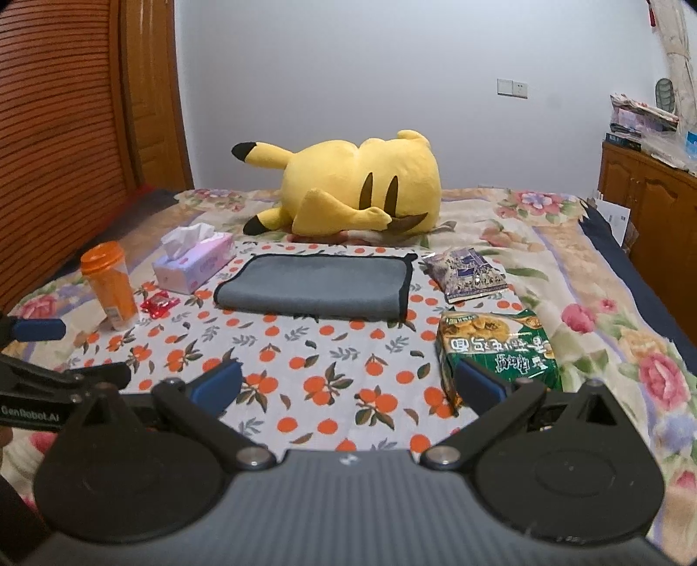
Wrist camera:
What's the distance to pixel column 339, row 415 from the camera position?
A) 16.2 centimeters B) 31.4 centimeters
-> B
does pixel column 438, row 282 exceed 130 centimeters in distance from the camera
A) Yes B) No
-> B
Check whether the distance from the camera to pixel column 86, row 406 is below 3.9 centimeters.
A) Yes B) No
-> B
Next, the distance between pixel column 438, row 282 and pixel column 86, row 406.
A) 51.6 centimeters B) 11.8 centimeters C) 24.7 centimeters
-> A
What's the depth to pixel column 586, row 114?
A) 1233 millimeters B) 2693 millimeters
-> A
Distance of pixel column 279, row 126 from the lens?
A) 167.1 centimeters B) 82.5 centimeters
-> A
